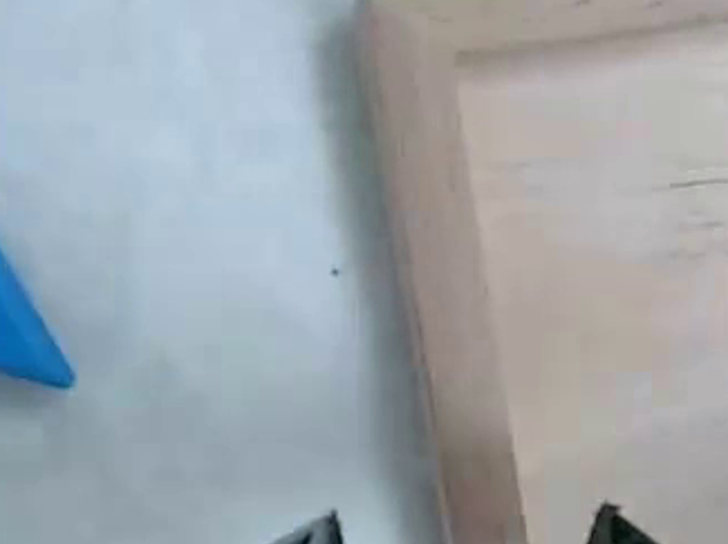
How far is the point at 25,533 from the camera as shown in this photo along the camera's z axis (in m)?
0.128

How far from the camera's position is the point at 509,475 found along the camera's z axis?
0.440ft

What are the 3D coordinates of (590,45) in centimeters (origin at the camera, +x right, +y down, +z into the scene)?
(3.0, -3.0, 13.7)

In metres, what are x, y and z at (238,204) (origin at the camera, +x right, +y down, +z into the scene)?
(-0.016, -0.008, 0.132)

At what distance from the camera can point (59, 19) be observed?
130mm

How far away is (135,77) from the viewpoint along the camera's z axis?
0.131 meters

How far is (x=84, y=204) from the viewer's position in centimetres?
13.0

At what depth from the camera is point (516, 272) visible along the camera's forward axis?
13.6 centimetres

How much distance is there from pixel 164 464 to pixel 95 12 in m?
0.057

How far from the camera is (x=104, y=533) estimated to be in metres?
0.129

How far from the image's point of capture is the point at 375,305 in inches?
5.26

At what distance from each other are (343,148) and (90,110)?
1.25 inches

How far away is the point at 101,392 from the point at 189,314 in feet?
0.049

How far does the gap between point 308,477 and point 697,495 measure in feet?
0.182

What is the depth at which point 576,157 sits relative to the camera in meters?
0.137

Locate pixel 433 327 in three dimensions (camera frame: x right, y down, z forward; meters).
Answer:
(0.009, 0.007, 0.132)

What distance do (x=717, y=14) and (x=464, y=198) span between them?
41 millimetres

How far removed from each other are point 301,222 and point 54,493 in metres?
0.047
